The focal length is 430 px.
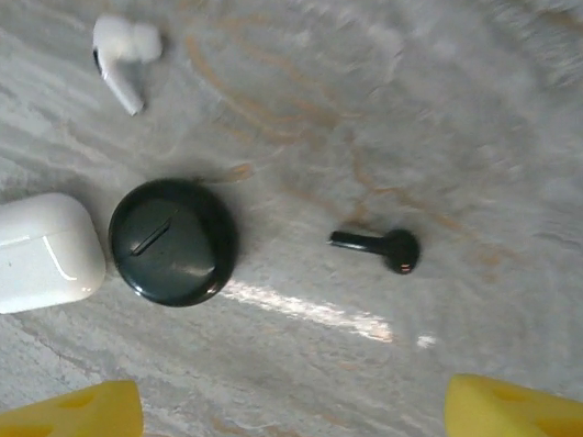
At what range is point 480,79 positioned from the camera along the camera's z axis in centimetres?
14.4

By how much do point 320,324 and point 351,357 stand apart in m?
0.019

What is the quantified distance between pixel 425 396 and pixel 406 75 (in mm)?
126

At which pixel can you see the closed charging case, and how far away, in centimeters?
[29, 251], 16.2 centimeters

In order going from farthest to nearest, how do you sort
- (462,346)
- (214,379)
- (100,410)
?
1. (214,379)
2. (462,346)
3. (100,410)

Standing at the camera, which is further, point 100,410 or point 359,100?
point 359,100

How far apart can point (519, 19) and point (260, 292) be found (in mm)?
131

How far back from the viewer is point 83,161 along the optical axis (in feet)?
0.563

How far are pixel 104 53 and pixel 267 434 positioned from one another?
0.169 m

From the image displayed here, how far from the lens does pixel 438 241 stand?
0.158m

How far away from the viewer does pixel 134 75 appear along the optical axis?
16.0 cm

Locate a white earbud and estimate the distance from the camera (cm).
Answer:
(122,55), 14.8 cm

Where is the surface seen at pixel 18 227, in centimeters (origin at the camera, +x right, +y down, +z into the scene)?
(-10.4, 0.4, 16.1)

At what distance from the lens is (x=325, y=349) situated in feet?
0.577

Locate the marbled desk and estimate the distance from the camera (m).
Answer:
(429, 104), 0.148 m

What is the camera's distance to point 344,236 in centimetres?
15.8

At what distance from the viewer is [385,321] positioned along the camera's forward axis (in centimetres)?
16.9

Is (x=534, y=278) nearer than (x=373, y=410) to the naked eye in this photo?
Yes

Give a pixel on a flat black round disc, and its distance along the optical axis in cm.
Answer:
(172, 242), 15.3 cm

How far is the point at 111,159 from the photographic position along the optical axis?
0.170 metres

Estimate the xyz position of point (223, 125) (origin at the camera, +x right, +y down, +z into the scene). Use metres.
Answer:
(-0.025, -0.034, 0.160)
